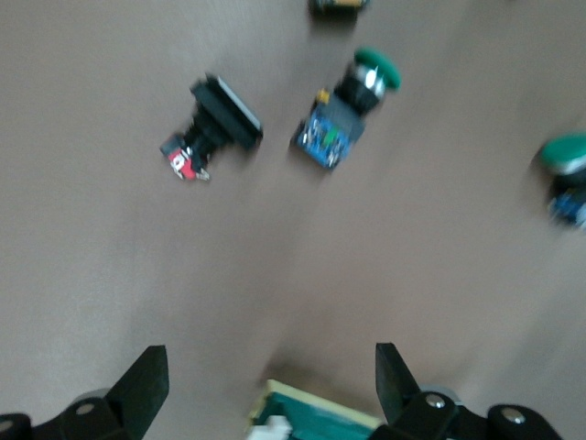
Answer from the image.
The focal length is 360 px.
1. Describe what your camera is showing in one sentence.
Your black gripper fingers reach in from the bottom over a smooth greyish-brown surface with several push-button-like components scattered on it and part of a green object with a pale rim at the bottom edge.
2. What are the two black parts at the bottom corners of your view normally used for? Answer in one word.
Gripping
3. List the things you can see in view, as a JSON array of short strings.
["push button with a green cap and blue base", "push button with a green cap at the right edge", "black component with a red part", "partly visible dark object at the top edge", "green object with a pale yellow rim at the bottom edge", "two black gripper fingers", "smooth greyish-brown surface"]
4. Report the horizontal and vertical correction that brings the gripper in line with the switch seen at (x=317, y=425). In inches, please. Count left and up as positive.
[-1.1, -4.4]
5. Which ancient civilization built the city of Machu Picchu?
The Inca
